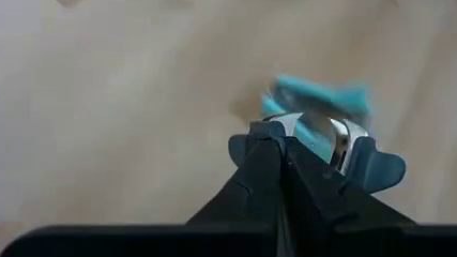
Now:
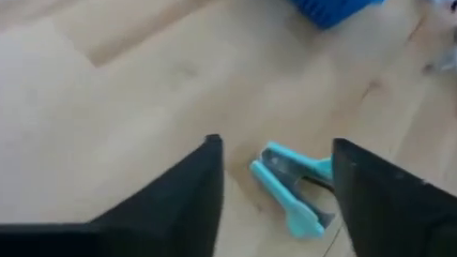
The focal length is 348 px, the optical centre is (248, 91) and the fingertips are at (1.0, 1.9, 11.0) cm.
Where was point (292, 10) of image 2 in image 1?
out of view
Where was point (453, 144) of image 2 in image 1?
out of view
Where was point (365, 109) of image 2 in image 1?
[378, 29]
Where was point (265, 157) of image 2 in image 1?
[277, 94]
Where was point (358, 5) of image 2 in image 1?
out of view
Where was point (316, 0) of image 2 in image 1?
out of view
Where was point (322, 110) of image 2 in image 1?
[331, 34]
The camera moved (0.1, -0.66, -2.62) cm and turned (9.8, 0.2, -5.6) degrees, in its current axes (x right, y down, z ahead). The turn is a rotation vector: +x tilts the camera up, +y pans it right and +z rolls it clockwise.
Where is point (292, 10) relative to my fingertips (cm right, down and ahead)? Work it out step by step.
Match in image 1: out of view, so can't triangulate
Estimated depth ~ 29.5 cm
Right of the camera = (x - centre x) * depth / focal length = (292 - 248) * 29.5 / 348 = 3.7 cm
Down from the camera = (y - centre y) * depth / focal length = (10 - 91) * 29.5 / 348 = -6.9 cm
Offset = (right, down, depth) - fingertips = (3.7, -6.9, 29.5) - (1.0, 1.9, 11.0) = (2.7, -8.8, 18.5) cm
Between the fingers? no
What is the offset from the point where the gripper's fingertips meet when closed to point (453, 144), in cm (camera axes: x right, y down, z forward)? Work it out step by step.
Match in image 1: out of view, so can't triangulate
Estimated depth ~ 30.4 cm
Right of the camera ~ 18.1 cm
Down from the camera ~ 4.6 cm
Offset = (right, down, depth) - fingertips = (18.1, 4.6, 30.4) - (1.0, 1.9, 11.0) = (17.1, 2.7, 19.4) cm
Between the fingers? no
